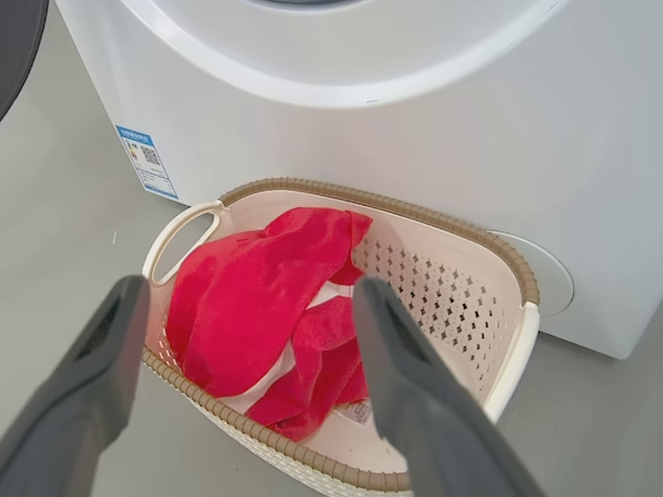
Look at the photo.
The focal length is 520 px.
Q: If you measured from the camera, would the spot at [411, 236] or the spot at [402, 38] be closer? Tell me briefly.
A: The spot at [402, 38].
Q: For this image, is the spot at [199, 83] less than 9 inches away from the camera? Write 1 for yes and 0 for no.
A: 0
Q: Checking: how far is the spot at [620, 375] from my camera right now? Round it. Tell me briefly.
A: Roughly 21 inches.
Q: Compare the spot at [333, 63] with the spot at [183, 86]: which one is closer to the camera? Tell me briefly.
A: The spot at [333, 63], by the look of it.
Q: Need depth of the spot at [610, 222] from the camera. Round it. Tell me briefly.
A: 16 inches.
